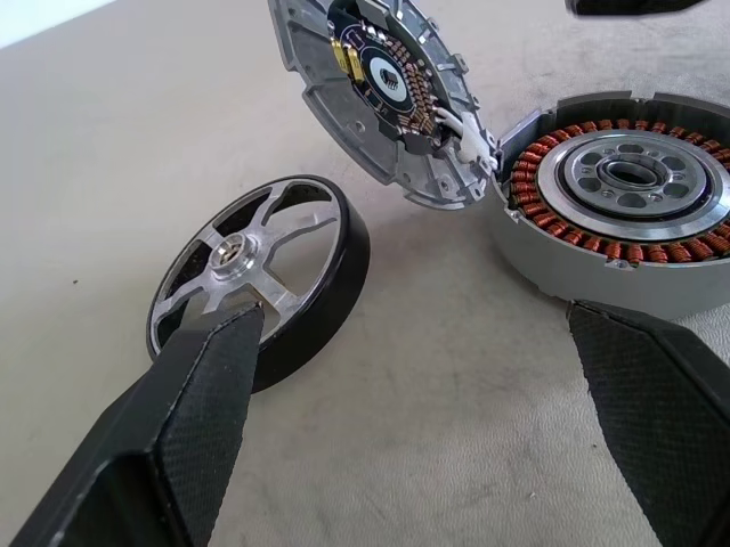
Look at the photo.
> How far away does point (x=499, y=198) sit from the point where this was shot, in centimetres? Round it. Answer in a sentence.
The depth is 14 cm.
> how far between point (x=403, y=527) and point (x=494, y=228)
I need it in centimetres. Round it. Answer in a sentence.
The distance is about 9 cm.
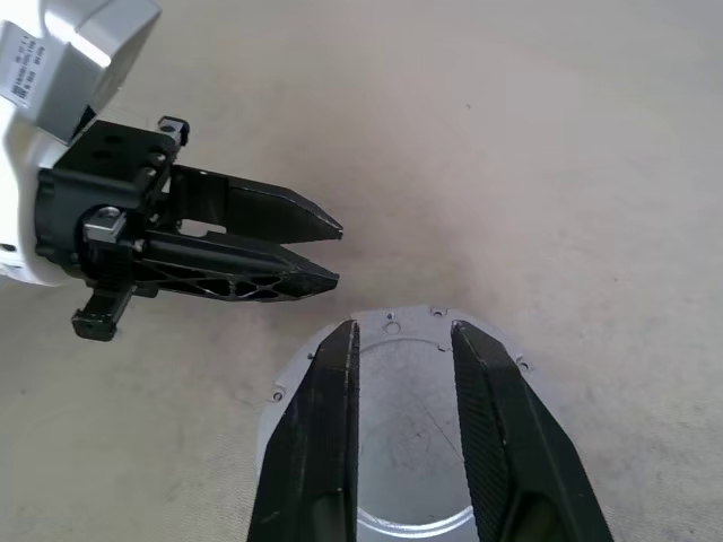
> How far away does point (x=149, y=181) sit from the point where this was shot, in centimetres? Round it. Answer in a sentence.
The depth is 14 cm.
> how far between point (x=693, y=439) and point (x=450, y=176)
I need it in centimetres. Round it. Answer in a sentence.
The distance is about 16 cm.
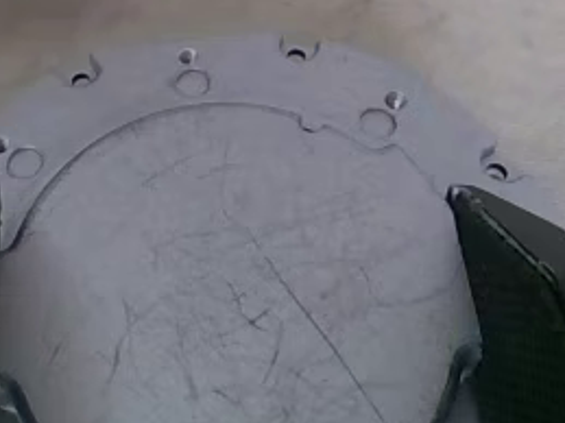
> How far away does point (x=302, y=288) sit from the point where this was shot, in centimetres? Round it. Answer in a sentence.
The depth is 10 cm.
> how far between point (x=302, y=288) and point (x=27, y=408)
I need it in centimetres. Round it. Answer in a sentence.
The distance is about 3 cm.
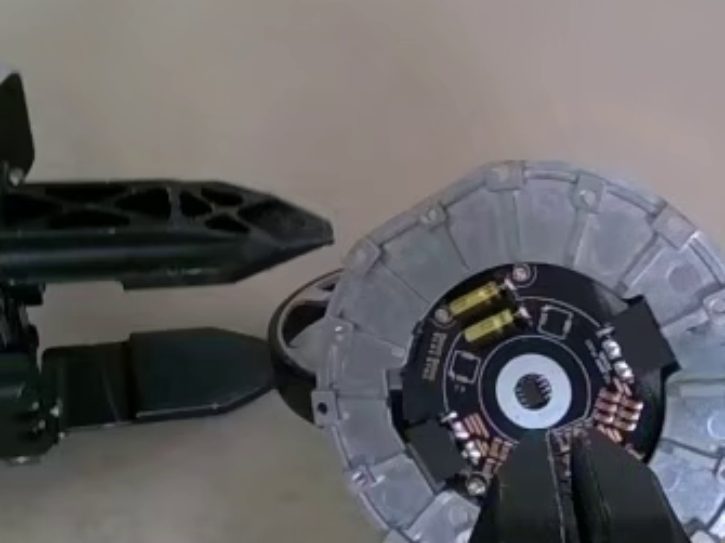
> How far away does point (x=373, y=496) sit from the point where this was shot, in centimetres? Round it. Answer in a sentence.
The depth is 17 cm.
> how far between point (x=650, y=496) and point (x=587, y=381)
I need it in centimetres. Round it. Answer in a sentence.
The distance is about 9 cm.
